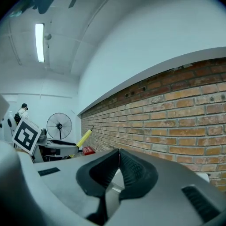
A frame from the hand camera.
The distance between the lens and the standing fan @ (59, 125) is 1.66 metres.
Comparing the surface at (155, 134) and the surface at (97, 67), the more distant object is the surface at (97, 67).
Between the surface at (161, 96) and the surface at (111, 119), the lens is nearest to the surface at (161, 96).
